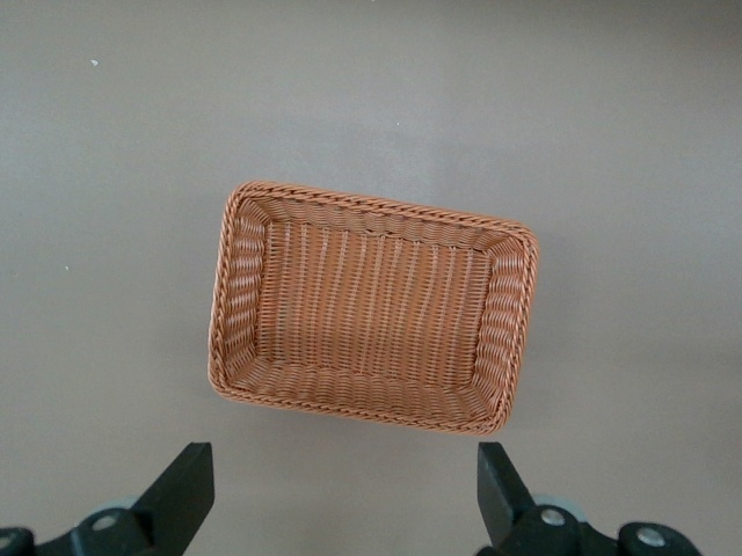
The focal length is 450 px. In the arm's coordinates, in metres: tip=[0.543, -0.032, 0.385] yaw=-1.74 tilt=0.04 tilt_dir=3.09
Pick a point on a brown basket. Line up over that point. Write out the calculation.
Brown basket: at (364, 307)
Where the gripper would land: (365, 292)
Error right in the image ≈ -0.001 m
Error up in the image ≈ -0.019 m
Image right, in the arm's axes = (cos(yaw), sin(yaw)) = (cos(-1.74), sin(-1.74)) = (-0.168, -0.986)
Image up, in the arm's axes = (-sin(yaw), cos(yaw)) = (0.986, -0.168)
Move = error right × image right + error up × image up = -0.001 × (-0.168, -0.986) + (-0.019) × (0.986, -0.168) = (-0.019, 0.004) m
New position = tip + move = (0.543, -0.032) + (-0.019, 0.004) = (0.524, -0.028) m
Distance to move = √((-0.019)² + 0.004²) = 0.019 m
Already lined up (within 0.02 m)? 0.019 < 0.02, so yes
